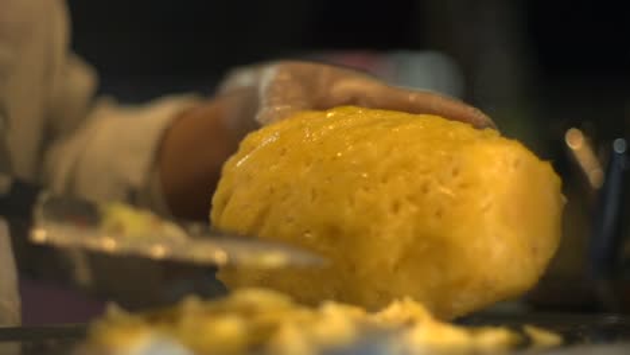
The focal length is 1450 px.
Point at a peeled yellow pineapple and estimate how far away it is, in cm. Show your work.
Position in the image: (392, 209)
Endpoints: (217, 190), (559, 227)
Apparent span = √((559 − 217)² + (227 − 190)²) = 344 px
True span ≈ 16.0 cm
Distance = focal length × true span ÷ apparent span = 1450 × 16.0 ÷ 344 = 67.4 cm
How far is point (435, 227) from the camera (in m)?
0.664
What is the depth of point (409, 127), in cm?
68.8
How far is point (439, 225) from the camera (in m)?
0.663
